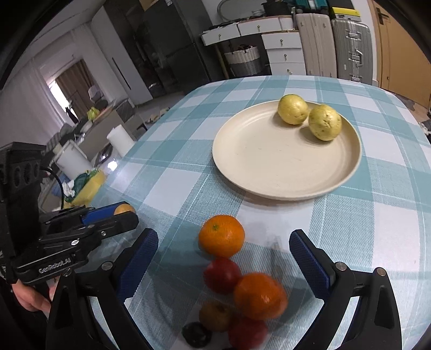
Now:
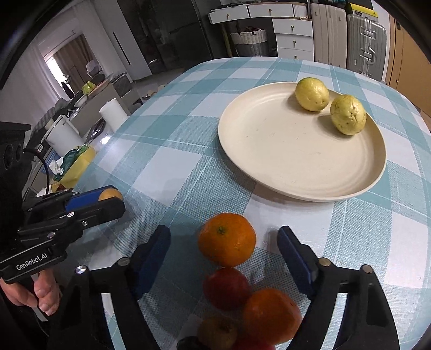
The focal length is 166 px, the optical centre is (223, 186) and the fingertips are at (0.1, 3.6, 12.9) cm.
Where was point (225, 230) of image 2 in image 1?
[218, 227]
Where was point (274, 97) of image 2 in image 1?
[261, 116]
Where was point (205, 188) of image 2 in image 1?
[204, 199]
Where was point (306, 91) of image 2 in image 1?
[286, 108]
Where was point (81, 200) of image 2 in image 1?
[97, 214]
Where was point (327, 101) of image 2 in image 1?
[306, 114]
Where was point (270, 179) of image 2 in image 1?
[257, 187]
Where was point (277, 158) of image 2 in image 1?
[263, 169]
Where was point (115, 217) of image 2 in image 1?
[130, 228]
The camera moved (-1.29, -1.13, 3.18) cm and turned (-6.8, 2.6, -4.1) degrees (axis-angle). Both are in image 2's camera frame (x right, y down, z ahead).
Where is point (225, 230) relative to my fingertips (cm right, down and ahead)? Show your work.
Same point in image 1: (218, 227)
Lens distortion: small
Without the rotation = (218, 227) rotated by (6.8, -2.6, 4.1) degrees = (208, 206)
Disparity in y = 206 - 230 = -24 px
Pixels from centre = 206 - 186 = 20 px
Depth = (focal length × move down - pixels from centre × move ahead) / disparity = (166 × (-1.13) - 20 × 3.18) / (-24) = (-187.58 - 63.6) / (-24) = -251.18 / (-24) = 10.5 cm
Right of the camera = (x - centre x) × depth / focal length = (225 - 223) × 10.5 / 166 = 0.1 cm
Down from the camera = (y - centre y) × depth / focal length = (230 - 186) × 10.5 / 166 = 2.8 cm
Offset = (right, down, depth) - fingertips = (0.1, 2.8, 10.5) - (0.1, 3.6, 12.9) = (0.0, -0.8, -2.4) cm
If I closed now, would that point be between the fingertips? maybe
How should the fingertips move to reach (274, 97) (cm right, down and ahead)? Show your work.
Same point in image 1: (261, 116)
Lens distortion: too large to triangulate
Estimated depth ≈ 20.2 cm
Right of the camera ≈ 7.2 cm
Down from the camera ≈ -12.6 cm
Offset = (right, down, depth) - fingertips = (7.2, -12.6, 20.2) - (0.1, 3.6, 12.9) = (7.1, -16.2, 7.3) cm
If I closed now, would that point be between the fingertips? no
